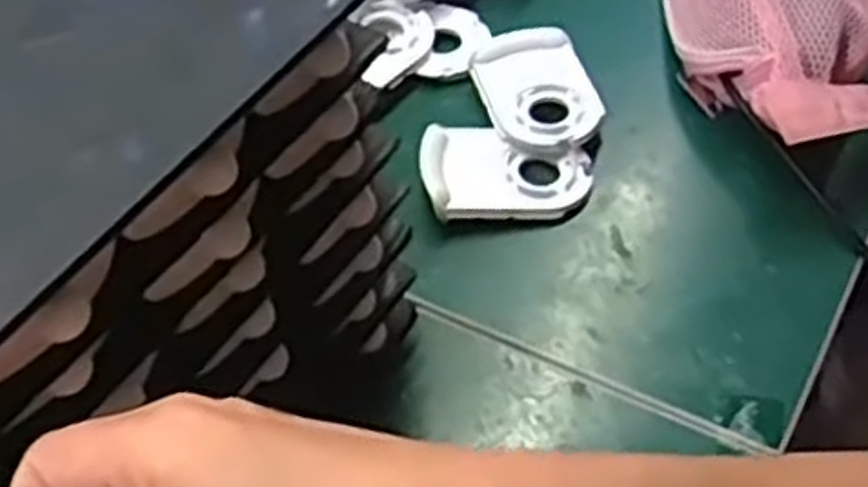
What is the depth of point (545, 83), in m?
0.59
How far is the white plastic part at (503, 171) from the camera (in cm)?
56.1
